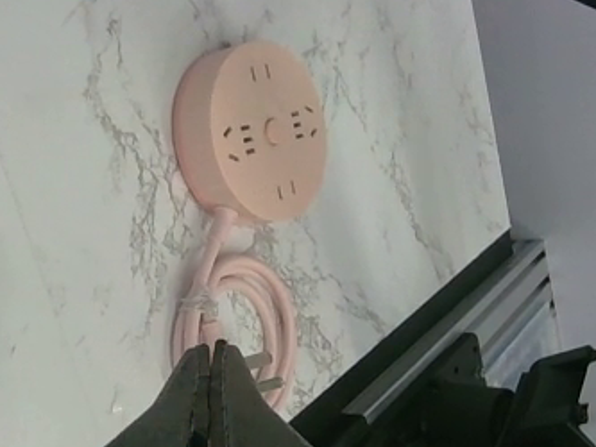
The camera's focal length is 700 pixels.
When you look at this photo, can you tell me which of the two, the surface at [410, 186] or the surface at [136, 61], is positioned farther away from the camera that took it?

the surface at [410, 186]

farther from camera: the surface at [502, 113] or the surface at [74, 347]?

the surface at [502, 113]

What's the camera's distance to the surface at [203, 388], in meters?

0.114 meters

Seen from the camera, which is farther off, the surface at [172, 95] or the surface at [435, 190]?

the surface at [435, 190]

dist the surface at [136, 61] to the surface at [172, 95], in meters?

0.028 meters

